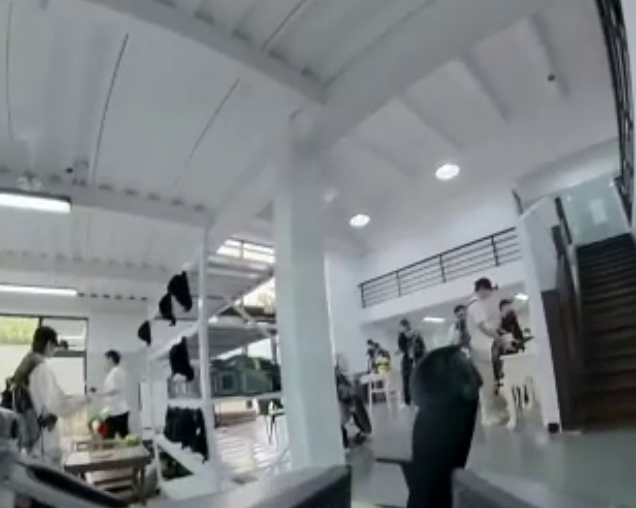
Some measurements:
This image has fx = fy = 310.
The camera sees point [488, 347] at a depth of three hundred four centimetres.
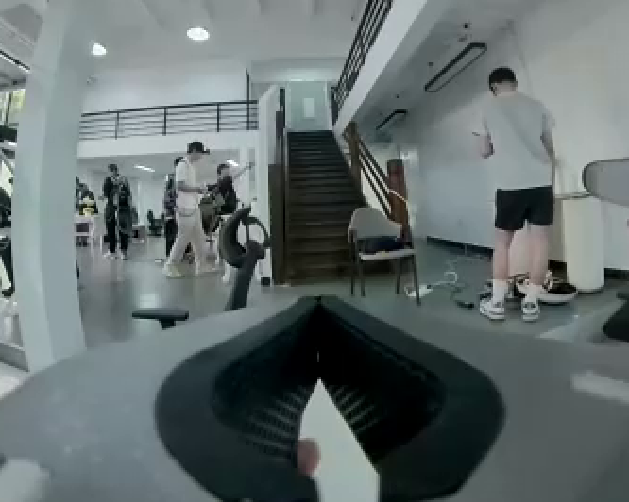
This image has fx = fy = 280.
The camera sees point [510, 278] at a depth of two hundred two centimetres.
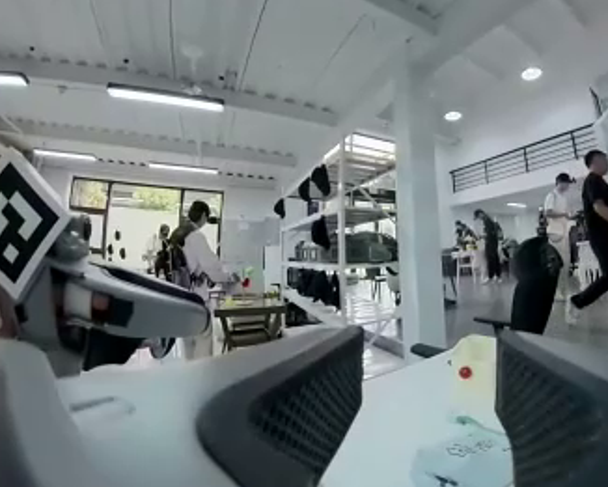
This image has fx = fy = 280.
The camera sees point [461, 2] at a depth of one hundred twenty-nine centimetres.
